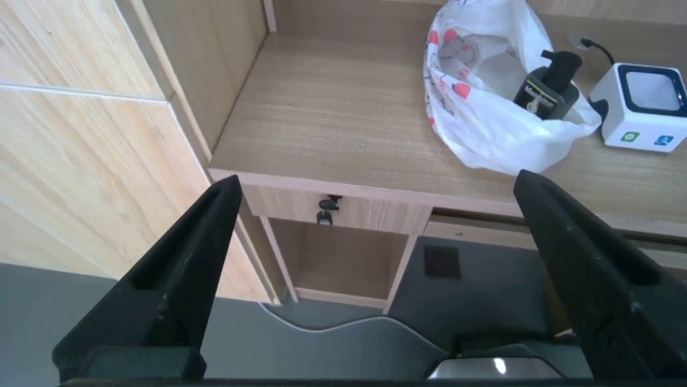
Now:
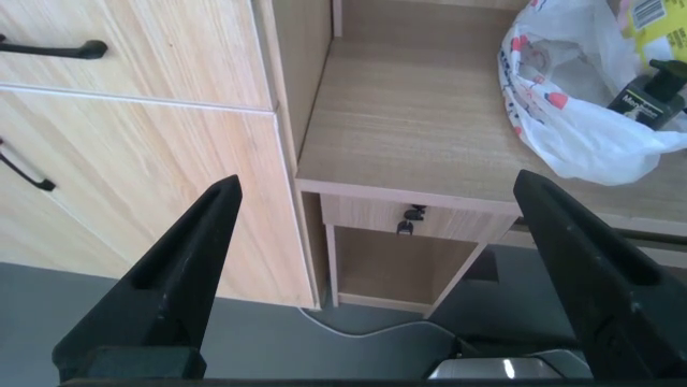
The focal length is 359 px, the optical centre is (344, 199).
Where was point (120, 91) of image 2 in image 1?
[17, 80]
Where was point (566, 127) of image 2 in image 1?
[470, 117]
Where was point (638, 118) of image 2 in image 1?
[538, 108]
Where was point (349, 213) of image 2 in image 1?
[273, 204]
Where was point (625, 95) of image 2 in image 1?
[526, 85]
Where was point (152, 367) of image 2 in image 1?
on the gripper
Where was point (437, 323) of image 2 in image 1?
[395, 318]
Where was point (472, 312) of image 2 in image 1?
[432, 308]
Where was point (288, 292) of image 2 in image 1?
[242, 287]
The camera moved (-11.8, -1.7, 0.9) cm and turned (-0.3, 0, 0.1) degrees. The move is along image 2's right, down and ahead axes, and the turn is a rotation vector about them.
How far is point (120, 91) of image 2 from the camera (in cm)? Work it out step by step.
Same point in image 1: (17, 80)
Lens distortion: small
Without the rotation = (17, 80) rotated by (0.3, 0, -0.1) degrees = (16, 78)
Shift in x = 16 - 120 = -104 px
Pixels from centre = 16 - 344 = -328 px
Depth = (focal length · move right - pixels from centre · move ahead) / shift = (359 · (-11.8) - (-328) · 0.9) / (-104) = (-4236.2 - (-295.2)) / (-104) = -3941 / (-104) = 37.9 cm
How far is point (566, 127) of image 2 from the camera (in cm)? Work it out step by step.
Same point in image 1: (470, 117)
Lens distortion: small
Without the rotation = (470, 117) rotated by (0.3, 0, -0.1) degrees = (470, 115)
Shift in x = 470 - 566 = -96 px
Pixels from centre = 470 - 344 = 126 px
Depth = (focal length · move right - pixels from centre · move ahead) / shift = (359 · (-11.8) - 126 · 0.9) / (-96) = (-4236.2 - 113.4) / (-96) = -4349.6 / (-96) = 45.3 cm
